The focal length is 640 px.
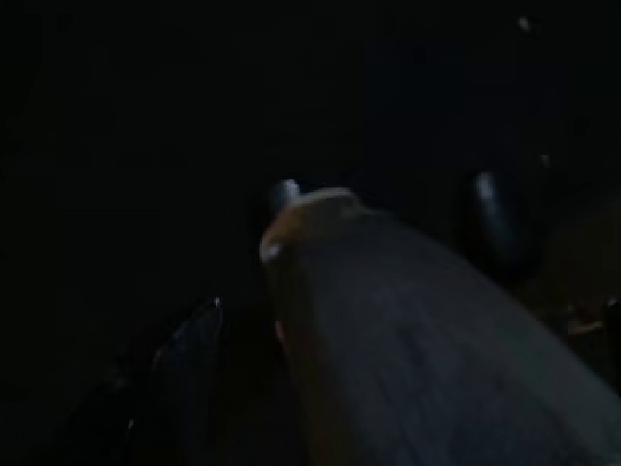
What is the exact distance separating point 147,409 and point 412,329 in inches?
2.97

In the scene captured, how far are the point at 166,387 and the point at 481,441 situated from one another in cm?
5.7

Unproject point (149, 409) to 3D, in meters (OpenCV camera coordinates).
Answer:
(-0.020, 0.022, 0.081)

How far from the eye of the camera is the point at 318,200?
1.190ft

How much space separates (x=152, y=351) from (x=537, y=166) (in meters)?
0.599

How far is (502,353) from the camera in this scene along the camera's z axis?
0.417 feet

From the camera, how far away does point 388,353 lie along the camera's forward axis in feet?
0.453

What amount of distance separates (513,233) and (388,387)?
437mm

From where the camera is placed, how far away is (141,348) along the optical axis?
90 millimetres

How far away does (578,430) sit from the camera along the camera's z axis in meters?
0.107

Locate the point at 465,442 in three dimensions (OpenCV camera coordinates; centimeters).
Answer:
(2.8, 3.7, 11.2)

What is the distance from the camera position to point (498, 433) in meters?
0.112

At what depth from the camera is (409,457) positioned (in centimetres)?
11.2

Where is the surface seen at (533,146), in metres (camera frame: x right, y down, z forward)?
(0.223, -0.086, 0.626)

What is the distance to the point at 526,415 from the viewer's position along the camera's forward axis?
0.375 ft

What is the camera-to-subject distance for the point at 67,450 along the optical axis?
74 millimetres

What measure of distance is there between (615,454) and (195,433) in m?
0.068
